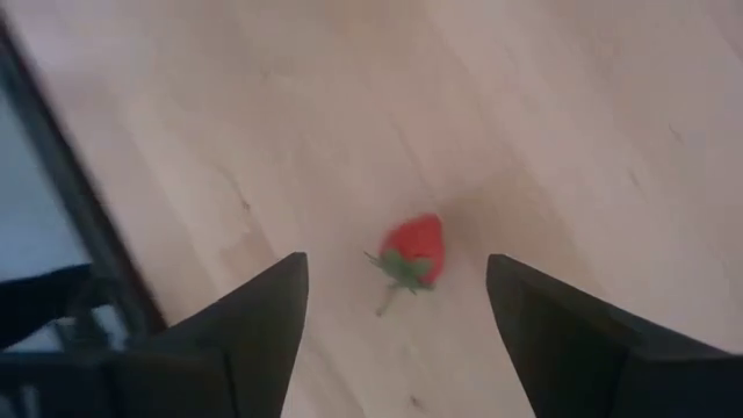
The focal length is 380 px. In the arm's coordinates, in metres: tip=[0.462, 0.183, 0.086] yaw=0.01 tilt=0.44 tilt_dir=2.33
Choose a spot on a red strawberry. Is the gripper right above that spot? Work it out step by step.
Red strawberry: pixel (413, 256)
Going straight down, the gripper lands at: (441, 241)
Gap right in the image ≈ -0.011 m
Gap up in the image ≈ -0.006 m
Image right, in the arm's axes = (cos(yaw), sin(yaw)) = (cos(0.01), sin(0.01)) = (1.000, 0.010)
Image up, in the arm's axes = (-sin(yaw), cos(yaw)) = (-0.010, 1.000)
Move = gap right × image right + gap up × image up = -0.011 × (1.000, 0.010) + (-0.006) × (-0.010, 1.000) = (-0.011, -0.006) m
Target = tip + move = (0.462, 0.183) + (-0.011, -0.006) = (0.451, 0.177) m
Distance to move = √((-0.011)² + (-0.006)²) = 0.013 m
Lined up (within 0.02 m)? 0.013 < 0.02, so yes
